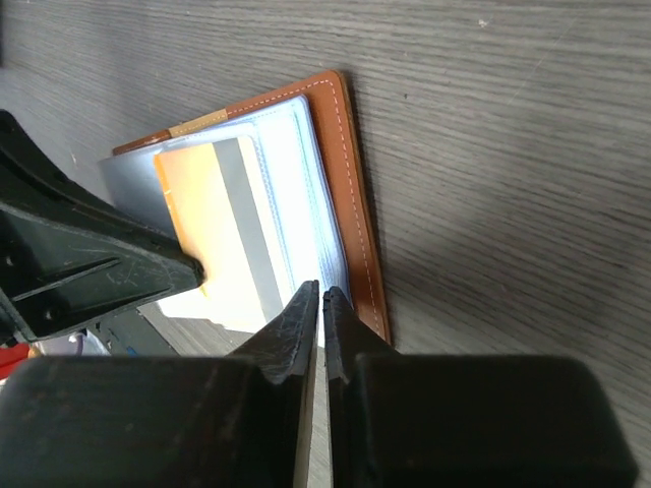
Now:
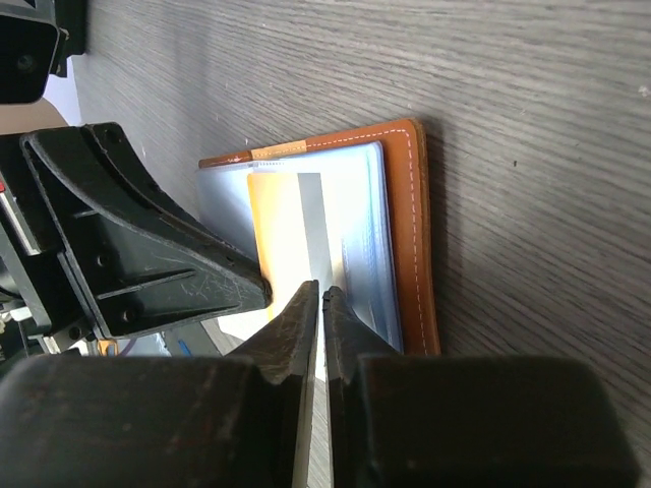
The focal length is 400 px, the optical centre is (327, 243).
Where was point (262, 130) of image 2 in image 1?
[195, 111]
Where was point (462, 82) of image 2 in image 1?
[359, 37]
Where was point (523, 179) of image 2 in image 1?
[412, 107]
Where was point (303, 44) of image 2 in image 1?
[226, 25]
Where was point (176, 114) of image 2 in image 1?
[107, 112]
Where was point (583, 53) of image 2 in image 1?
[440, 1]
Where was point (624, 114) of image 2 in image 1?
[472, 42]
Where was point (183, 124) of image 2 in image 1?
[115, 121]
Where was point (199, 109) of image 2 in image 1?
[131, 103]
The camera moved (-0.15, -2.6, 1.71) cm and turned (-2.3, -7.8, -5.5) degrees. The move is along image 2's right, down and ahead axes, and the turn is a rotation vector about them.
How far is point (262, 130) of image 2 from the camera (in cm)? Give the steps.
Same point in image 1: (195, 111)
Lens distortion: small
Without the rotation = (195, 111) rotated by (2.3, 7.8, 5.5) degrees = (265, 88)
Shift in y = 88 − 130 = -42 px
Pixels from centre = 88 − 243 = -155 px
Depth = (focal length × move down − pixels from centre × move ahead) ÷ shift = (400 × (-2.6) − (-155) × 1.71) ÷ (-42) = (-1040 − (-265.05)) ÷ (-42) = -774.95 ÷ (-42) = 18.5 cm
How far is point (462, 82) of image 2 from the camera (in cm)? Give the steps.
Same point in image 1: (359, 37)
Lens distortion: small
Without the rotation = (359, 37) rotated by (2.3, 7.8, 5.5) degrees = (438, 18)
Shift in y = 18 − 82 = -64 px
Pixels from centre = 18 − 243 = -225 px
Depth = (focal length × move down − pixels from centre × move ahead) ÷ shift = (400 × (-2.6) − (-225) × 1.71) ÷ (-64) = (-1040 − (-384.75)) ÷ (-64) = -655.25 ÷ (-64) = 10.2 cm
